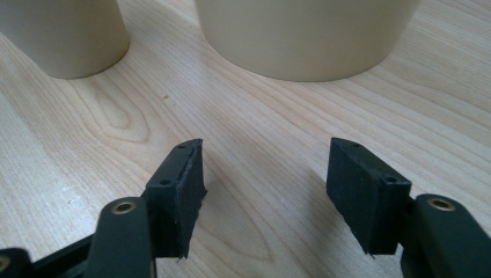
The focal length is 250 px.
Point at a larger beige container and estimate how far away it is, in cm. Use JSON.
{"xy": [293, 39], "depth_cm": 11.9}
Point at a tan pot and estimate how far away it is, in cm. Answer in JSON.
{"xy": [68, 33], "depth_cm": 11.9}
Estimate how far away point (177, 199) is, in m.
0.06
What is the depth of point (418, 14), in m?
0.17
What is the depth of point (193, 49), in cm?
15.4
